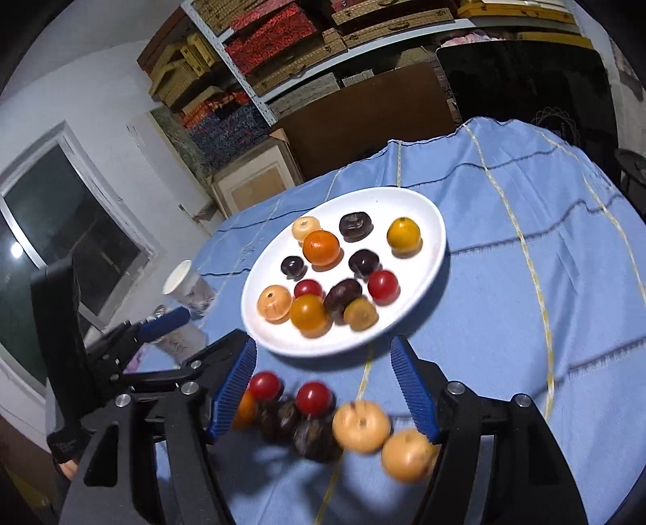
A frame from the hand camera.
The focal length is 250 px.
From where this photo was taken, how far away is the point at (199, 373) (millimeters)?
113 mm
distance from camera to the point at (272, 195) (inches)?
53.1 in
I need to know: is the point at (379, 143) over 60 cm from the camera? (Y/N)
Y
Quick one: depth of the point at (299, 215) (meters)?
0.478 m
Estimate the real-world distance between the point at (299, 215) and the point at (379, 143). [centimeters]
84.3 cm
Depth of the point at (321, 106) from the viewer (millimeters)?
1006 mm
